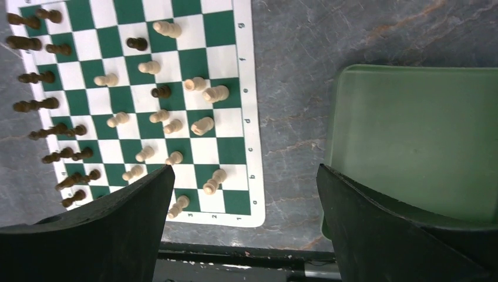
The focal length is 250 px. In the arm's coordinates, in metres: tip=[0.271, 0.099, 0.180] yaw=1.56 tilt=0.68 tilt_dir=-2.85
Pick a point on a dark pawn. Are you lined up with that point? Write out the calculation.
Dark pawn: pixel (137, 43)
Going straight down, the gripper lands at: (277, 123)
Gap right in the picture ≈ -0.165 m
Gap up in the picture ≈ 0.094 m
Picture right, in the arm's axes = (cos(yaw), sin(yaw)) = (cos(1.56), sin(1.56)) = (0.011, 1.000)
Picture up, in the arm's axes = (-sin(yaw), cos(yaw)) = (-1.000, 0.011)
Move = gap right · picture right + gap up · picture up = -0.165 · (0.011, 1.000) + 0.094 · (-1.000, 0.011) = (-0.096, -0.164) m
Goal = tip + move = (0.271, 0.099) + (-0.096, -0.164) = (0.175, -0.065) m
Length of the move = √((-0.096)² + (-0.164)²) = 0.190 m
Lined up (within 0.02 m)? 0.190 ≥ 0.02, so no
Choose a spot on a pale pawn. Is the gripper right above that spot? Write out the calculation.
Pale pawn: pixel (121, 118)
Going straight down, the gripper lands at: (277, 123)
Gap right in the picture ≈ -0.208 m
Gap up in the picture ≈ 0.002 m
Picture right, in the arm's axes = (cos(yaw), sin(yaw)) = (cos(1.56), sin(1.56)) = (0.011, 1.000)
Picture up, in the arm's axes = (-sin(yaw), cos(yaw)) = (-1.000, 0.011)
Move = gap right · picture right + gap up · picture up = -0.208 · (0.011, 1.000) + 0.002 · (-1.000, 0.011) = (-0.004, -0.208) m
Goal = tip + move = (0.271, 0.099) + (-0.004, -0.208) = (0.267, -0.109) m
Length of the move = √((-0.004)² + (-0.208)²) = 0.208 m
Lined up (within 0.02 m)? 0.208 ≥ 0.02, so no
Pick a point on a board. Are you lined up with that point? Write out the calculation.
Board: pixel (209, 54)
Going straight down, the gripper lands at: (277, 123)
Gap right in the picture ≈ -0.082 m
Gap up in the picture ≈ 0.082 m
Picture right, in the arm's axes = (cos(yaw), sin(yaw)) = (cos(1.56), sin(1.56)) = (0.011, 1.000)
Picture up, in the arm's axes = (-sin(yaw), cos(yaw)) = (-1.000, 0.011)
Move = gap right · picture right + gap up · picture up = -0.082 · (0.011, 1.000) + 0.082 · (-1.000, 0.011) = (-0.083, -0.081) m
Goal = tip + move = (0.271, 0.099) + (-0.083, -0.081) = (0.188, 0.018) m
Length of the move = √((-0.083)² + (-0.081)²) = 0.116 m
Lined up (within 0.02 m)? 0.116 ≥ 0.02, so no
